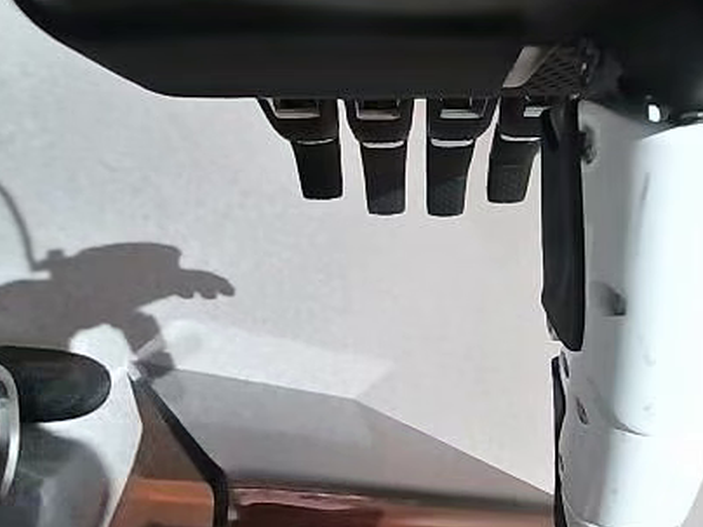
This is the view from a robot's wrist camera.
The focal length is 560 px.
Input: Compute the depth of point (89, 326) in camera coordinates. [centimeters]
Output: About 59.0 centimeters.
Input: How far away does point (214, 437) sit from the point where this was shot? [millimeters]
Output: About 347 millimeters.
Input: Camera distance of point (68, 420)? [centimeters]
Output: About 55.8 centimeters.
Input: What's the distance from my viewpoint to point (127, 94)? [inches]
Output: About 25.3 inches.
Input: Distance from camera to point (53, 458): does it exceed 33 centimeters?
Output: Yep.
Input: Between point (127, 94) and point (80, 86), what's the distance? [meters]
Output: About 0.044 meters.
